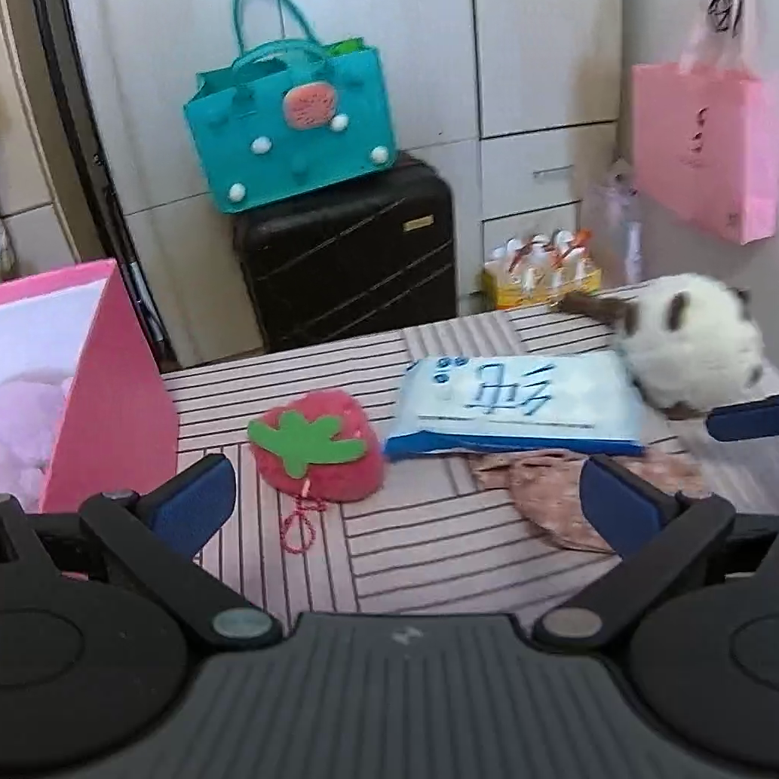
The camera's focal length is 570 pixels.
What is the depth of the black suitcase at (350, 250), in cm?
88.2
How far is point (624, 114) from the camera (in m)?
1.065
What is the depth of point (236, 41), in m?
0.794
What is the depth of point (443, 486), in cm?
25.7
